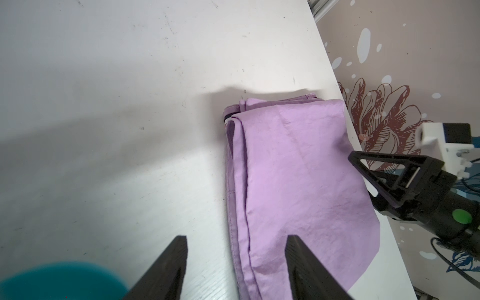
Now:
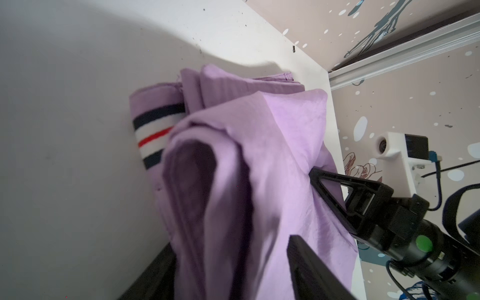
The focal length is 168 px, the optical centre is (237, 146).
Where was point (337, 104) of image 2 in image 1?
[328, 32]
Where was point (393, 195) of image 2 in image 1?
moved
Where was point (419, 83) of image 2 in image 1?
out of view
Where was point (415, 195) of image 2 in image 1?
moved
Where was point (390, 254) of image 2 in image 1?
moved
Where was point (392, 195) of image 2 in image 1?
moved
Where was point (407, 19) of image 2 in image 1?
out of view
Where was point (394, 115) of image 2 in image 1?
[394, 13]
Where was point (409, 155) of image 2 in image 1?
moved
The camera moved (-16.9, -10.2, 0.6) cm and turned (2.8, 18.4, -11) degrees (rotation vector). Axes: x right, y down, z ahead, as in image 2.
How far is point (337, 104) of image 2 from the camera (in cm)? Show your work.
In image 1: (328, 32)
Lens distortion: small, but non-square pixels can throw off triangulation
Depth by eye ~ 50.6 cm
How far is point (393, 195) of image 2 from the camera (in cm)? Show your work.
In image 1: it moved, so can't triangulate
Depth by eye ~ 19.5 cm
